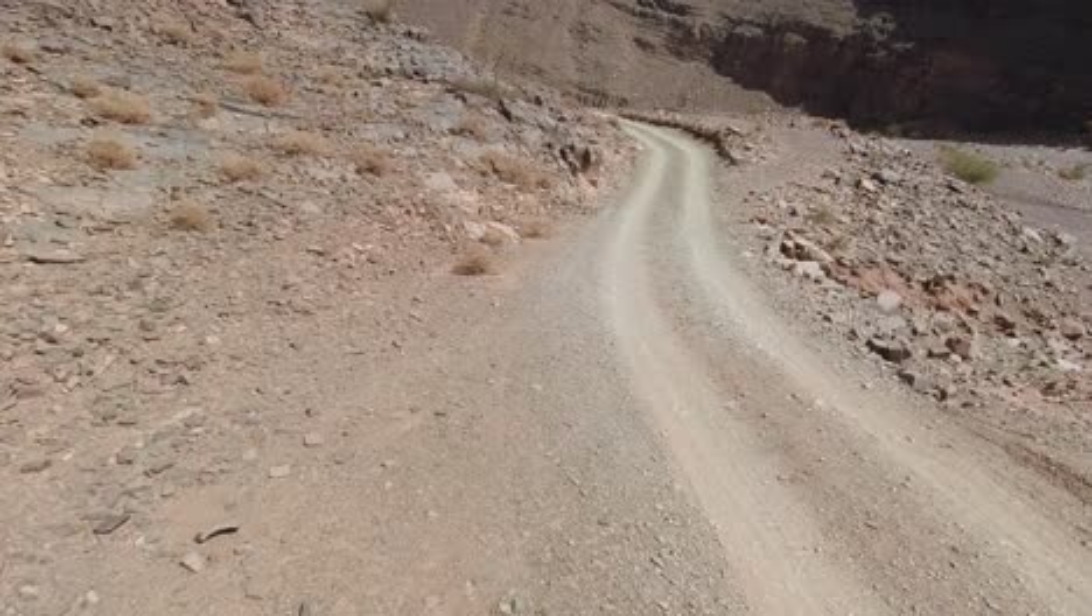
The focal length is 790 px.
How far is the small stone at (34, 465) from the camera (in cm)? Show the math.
Opposite edges: (19, 469), (52, 463)
Physical size ≈ 26.1 cm
Apparent size = sqrt((52 - 19)^2 + (469 - 463)^2) = 34 px
Depth = focal length * physical size / apparent size = 790 * 26.1 / 34 = 606.4 cm
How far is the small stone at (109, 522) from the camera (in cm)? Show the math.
Opposite edges: (92, 532), (130, 513)
Physical size ≈ 31.0 cm
Apparent size = sqrt((130 - 92)^2 + (532 - 513)^2) = 42 px
Depth = focal length * physical size / apparent size = 790 * 31.0 / 42 = 583.1 cm
